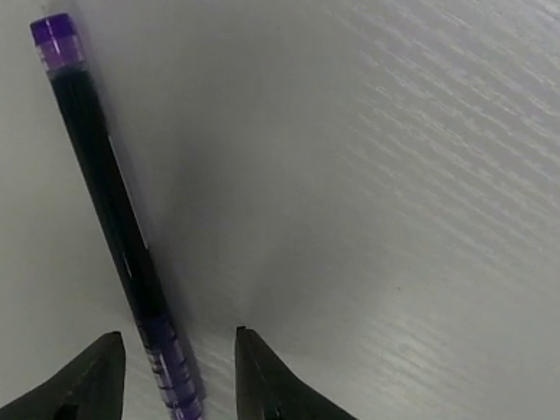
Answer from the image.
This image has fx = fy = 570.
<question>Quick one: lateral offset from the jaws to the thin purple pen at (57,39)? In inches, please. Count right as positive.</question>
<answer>-1.0</answer>
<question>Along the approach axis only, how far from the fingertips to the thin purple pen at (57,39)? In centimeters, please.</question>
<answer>4.0</answer>
